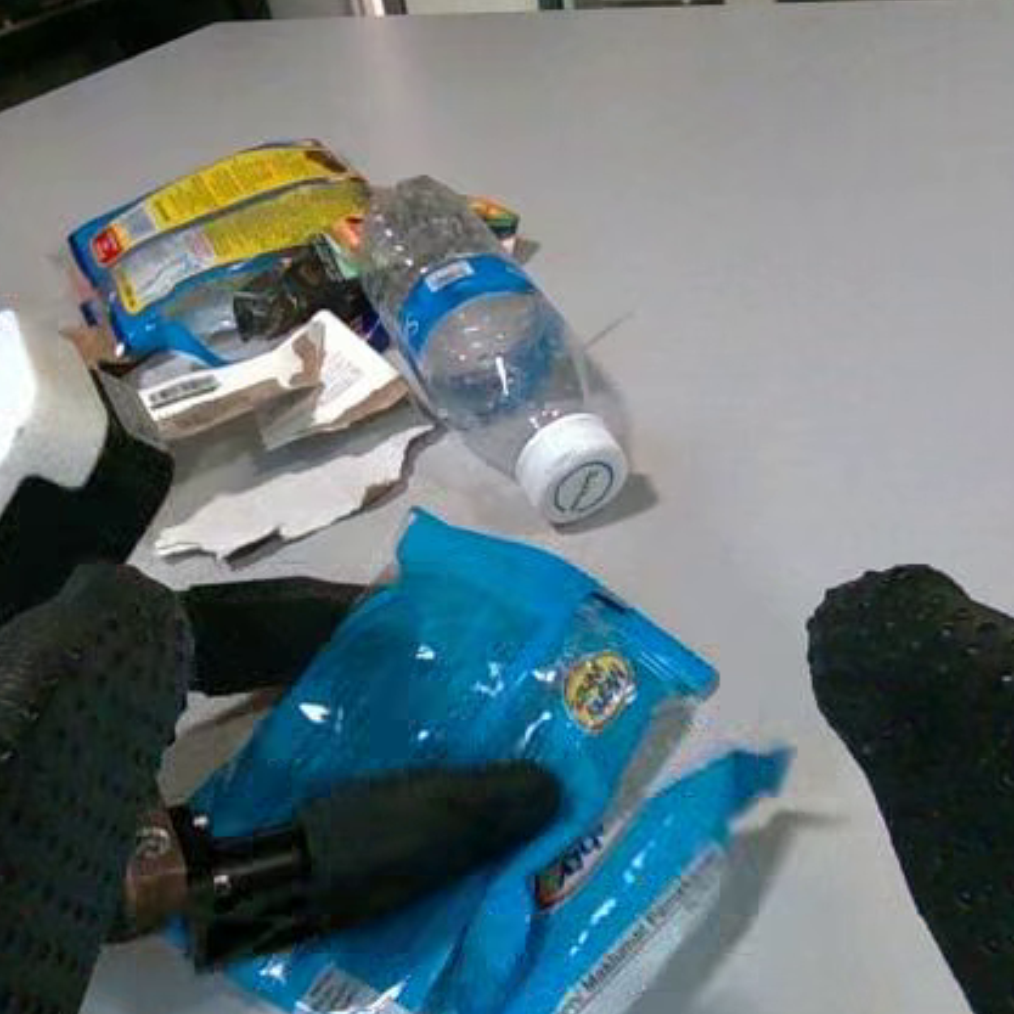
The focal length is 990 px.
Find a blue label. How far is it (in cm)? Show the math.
Location: (477, 275)
Edge pixels: (399, 327), (511, 263)
Apparent size = √((511 - 399)² + (327 - 263)²) = 129 px
Physical size ≈ 4.2 cm
Depth = focal length × physical size / apparent size = 990 × 4.2 / 129 = 32.2 cm
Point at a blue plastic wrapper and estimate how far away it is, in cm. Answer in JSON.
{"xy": [492, 652], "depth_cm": 21.1}
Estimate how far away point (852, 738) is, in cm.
9.8
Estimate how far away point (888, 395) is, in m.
0.302
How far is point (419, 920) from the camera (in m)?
0.187
